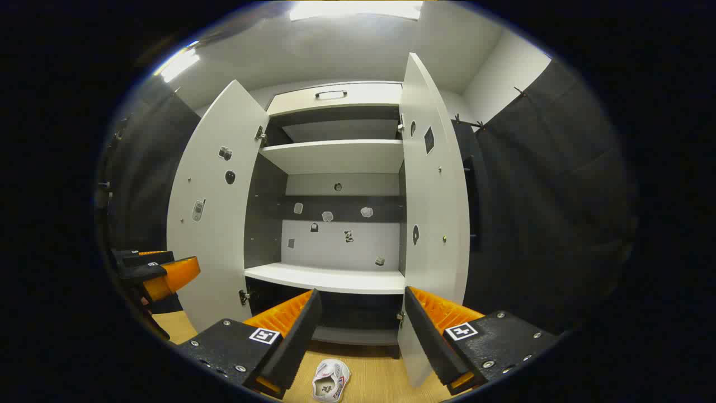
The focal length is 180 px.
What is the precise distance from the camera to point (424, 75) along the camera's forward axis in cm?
21.0

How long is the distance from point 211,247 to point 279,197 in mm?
422

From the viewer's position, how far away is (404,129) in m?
0.432

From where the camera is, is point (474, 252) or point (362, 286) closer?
point (362, 286)

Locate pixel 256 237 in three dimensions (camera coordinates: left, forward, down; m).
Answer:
(0.354, 0.536, 0.125)

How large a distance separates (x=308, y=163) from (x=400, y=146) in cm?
35.6

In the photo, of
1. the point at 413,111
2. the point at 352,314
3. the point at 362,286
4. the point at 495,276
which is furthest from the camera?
the point at 495,276

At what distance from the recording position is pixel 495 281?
66.9 cm

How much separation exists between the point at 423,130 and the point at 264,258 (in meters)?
0.674

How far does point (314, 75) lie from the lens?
59.59 inches

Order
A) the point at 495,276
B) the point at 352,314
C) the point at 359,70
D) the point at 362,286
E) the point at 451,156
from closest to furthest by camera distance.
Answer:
the point at 451,156 → the point at 362,286 → the point at 352,314 → the point at 495,276 → the point at 359,70

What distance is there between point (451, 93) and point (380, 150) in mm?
1996

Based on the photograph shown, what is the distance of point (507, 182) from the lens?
71.3 cm

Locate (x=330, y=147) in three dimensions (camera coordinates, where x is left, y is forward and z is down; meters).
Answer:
(0.090, 0.529, -0.207)

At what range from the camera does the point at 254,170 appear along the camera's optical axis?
50.6 centimetres

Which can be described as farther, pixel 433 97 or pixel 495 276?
pixel 495 276

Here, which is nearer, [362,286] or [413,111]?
[413,111]

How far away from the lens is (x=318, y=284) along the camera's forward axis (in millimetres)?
431

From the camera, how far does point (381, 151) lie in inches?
21.82

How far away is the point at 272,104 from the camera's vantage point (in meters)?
0.535

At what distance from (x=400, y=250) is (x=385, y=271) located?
0.361ft

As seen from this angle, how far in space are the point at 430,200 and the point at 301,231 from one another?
0.610 metres

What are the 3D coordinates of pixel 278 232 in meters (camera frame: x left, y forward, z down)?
(0.342, 0.702, 0.130)
